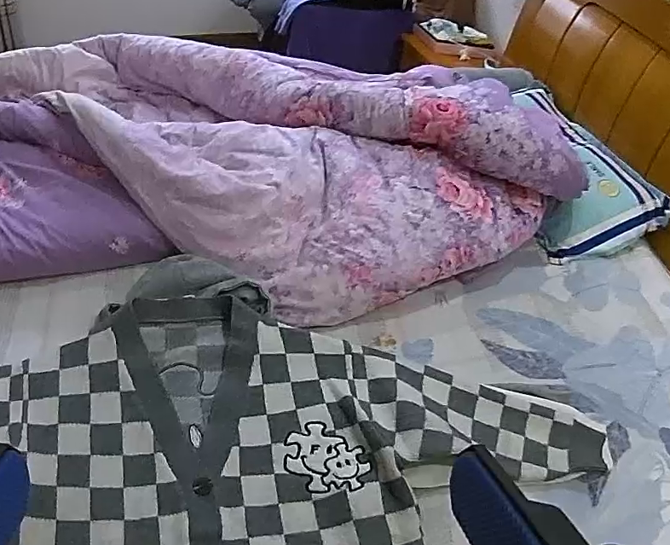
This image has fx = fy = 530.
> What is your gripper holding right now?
Nothing
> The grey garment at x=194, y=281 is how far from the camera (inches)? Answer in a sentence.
Seen from the camera, the grey garment at x=194, y=281 lies at a depth of 33.0 inches.
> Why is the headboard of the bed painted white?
The headboard isn't white; it is a brown wood colour.
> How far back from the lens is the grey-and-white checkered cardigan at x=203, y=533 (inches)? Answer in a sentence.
The image puts the grey-and-white checkered cardigan at x=203, y=533 at a depth of 22.5 inches.
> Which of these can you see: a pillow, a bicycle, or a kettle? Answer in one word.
Pillow
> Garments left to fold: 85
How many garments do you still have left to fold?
85 garments
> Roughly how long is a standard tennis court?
About 24 metres
